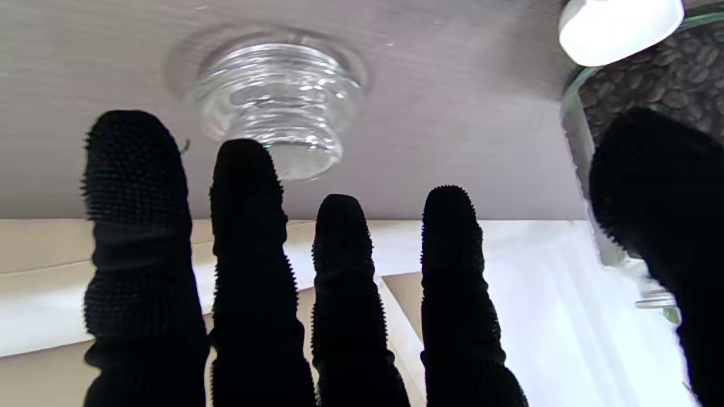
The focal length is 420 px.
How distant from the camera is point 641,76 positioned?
0.224 m

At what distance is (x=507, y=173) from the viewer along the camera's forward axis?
436mm

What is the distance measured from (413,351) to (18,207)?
1.427 ft

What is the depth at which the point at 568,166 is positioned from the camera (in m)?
0.442

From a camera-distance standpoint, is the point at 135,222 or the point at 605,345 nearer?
the point at 135,222

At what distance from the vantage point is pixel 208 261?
42.9 cm

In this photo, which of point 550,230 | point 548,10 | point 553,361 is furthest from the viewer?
point 550,230

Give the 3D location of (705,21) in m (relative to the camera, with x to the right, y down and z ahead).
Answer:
(0.171, -0.091, 0.216)

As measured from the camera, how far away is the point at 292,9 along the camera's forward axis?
0.177m

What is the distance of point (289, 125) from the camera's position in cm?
20.2

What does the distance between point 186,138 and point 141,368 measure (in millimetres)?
229

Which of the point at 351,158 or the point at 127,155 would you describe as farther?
the point at 351,158

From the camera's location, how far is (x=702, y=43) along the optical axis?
0.214 meters

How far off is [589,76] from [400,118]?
113mm

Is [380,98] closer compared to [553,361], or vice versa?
[380,98]

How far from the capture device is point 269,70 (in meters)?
0.197

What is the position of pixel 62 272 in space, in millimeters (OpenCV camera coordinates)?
(-284, 66, 381)

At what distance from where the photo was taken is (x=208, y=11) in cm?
17.1

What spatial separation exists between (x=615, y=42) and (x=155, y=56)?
211mm

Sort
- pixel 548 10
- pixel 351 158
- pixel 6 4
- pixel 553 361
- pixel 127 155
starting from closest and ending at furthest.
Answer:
pixel 127 155
pixel 6 4
pixel 548 10
pixel 351 158
pixel 553 361

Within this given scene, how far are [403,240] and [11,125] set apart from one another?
1.382ft

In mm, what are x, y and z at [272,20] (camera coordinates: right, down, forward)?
(-40, -81, 181)

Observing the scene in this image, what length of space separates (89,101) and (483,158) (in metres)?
0.304
